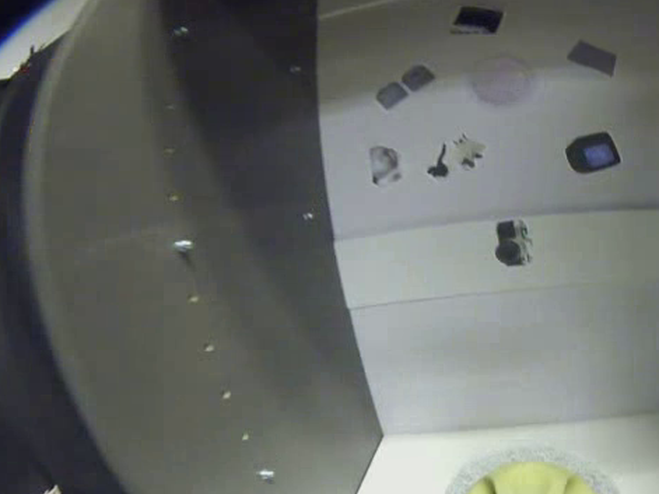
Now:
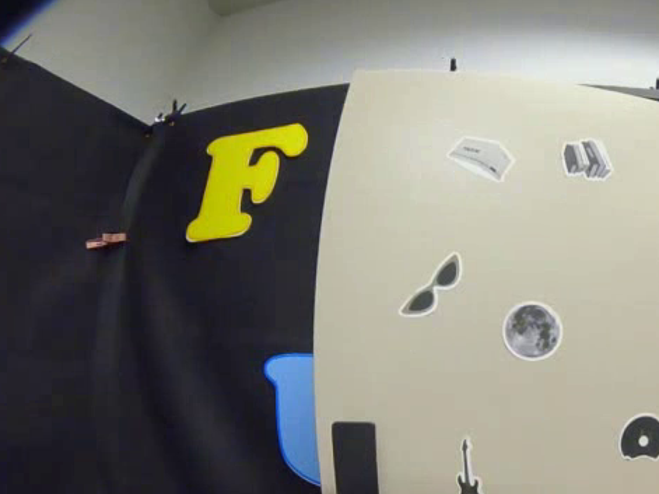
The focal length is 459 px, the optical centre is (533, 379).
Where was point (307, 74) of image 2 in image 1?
out of view
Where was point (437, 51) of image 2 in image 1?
out of view
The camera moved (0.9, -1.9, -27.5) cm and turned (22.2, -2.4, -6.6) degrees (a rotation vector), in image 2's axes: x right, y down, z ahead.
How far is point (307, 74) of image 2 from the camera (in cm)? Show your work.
Same point in image 1: out of view, so can't triangulate
Estimated depth ≈ 75.1 cm
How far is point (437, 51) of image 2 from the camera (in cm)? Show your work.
Same point in image 1: out of view, so can't triangulate
Estimated depth ≈ 80.8 cm
